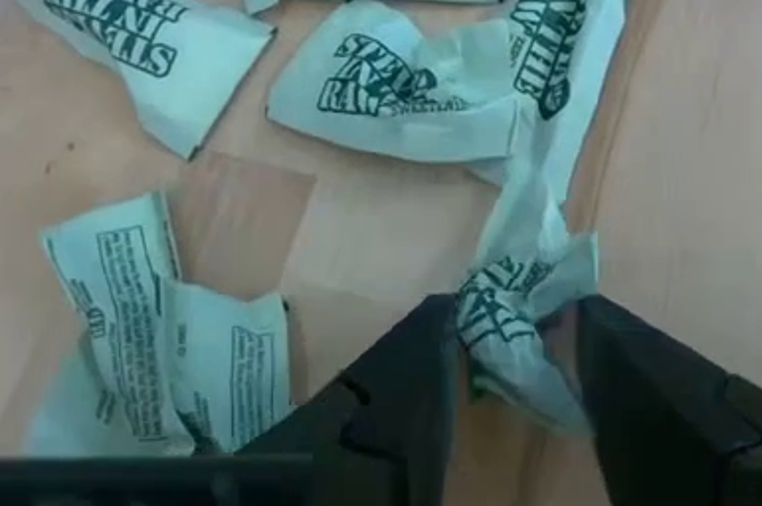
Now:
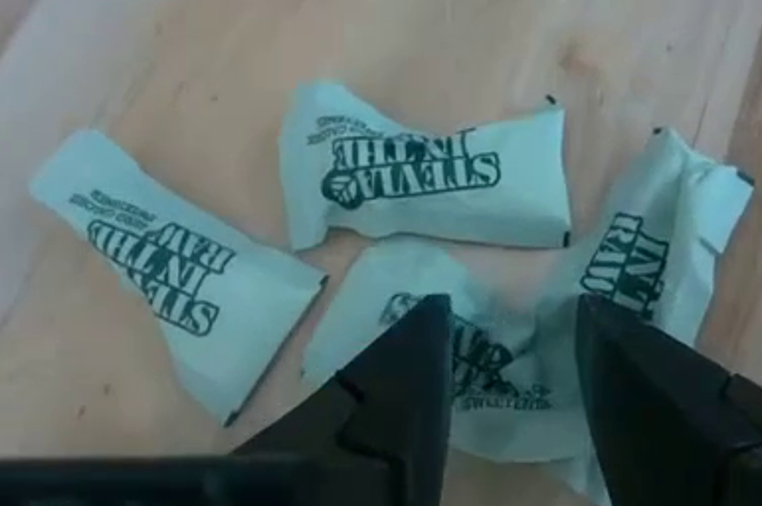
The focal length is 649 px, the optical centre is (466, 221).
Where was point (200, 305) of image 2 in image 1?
[159, 47]
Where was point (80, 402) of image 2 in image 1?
[45, 157]
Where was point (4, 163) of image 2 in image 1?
out of view
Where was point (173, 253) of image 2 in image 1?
[128, 4]
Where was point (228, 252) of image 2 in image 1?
[181, 6]
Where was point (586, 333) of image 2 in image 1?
on the gripper
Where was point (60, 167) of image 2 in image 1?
out of view
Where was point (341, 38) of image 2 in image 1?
out of view
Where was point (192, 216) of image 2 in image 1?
out of view
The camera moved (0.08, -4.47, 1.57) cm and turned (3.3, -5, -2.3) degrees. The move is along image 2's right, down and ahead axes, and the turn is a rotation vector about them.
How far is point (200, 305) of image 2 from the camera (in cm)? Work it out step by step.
In image 1: (159, 47)
Lens distortion: small
Without the rotation = (159, 47) rotated by (-3.3, 5, 2.3) degrees = (235, 81)
Shift in y = 81 - 305 = -224 px
Pixels from centre = 81 - 221 = -140 px
Depth = (focal length * move down - pixels from centre * move ahead) / shift = (649 * (-4.47) - (-140) * 1.57) / (-224) = (-2901.03 - (-219.8)) / (-224) = -2681.23 / (-224) = 12.0 cm
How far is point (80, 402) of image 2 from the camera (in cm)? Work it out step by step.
In image 1: (45, 157)
Lens distortion: small
Without the rotation = (45, 157) rotated by (-3.3, 5, 2.3) degrees = (125, 182)
Shift in y = 182 - 402 = -220 px
Pixels from centre = 182 - 221 = -39 px
Depth = (focal length * move down - pixels from centre * move ahead) / shift = (649 * (-4.47) - (-39) * 1.57) / (-220) = (-2901.03 - (-61.23)) / (-220) = -2839.8 / (-220) = 12.9 cm
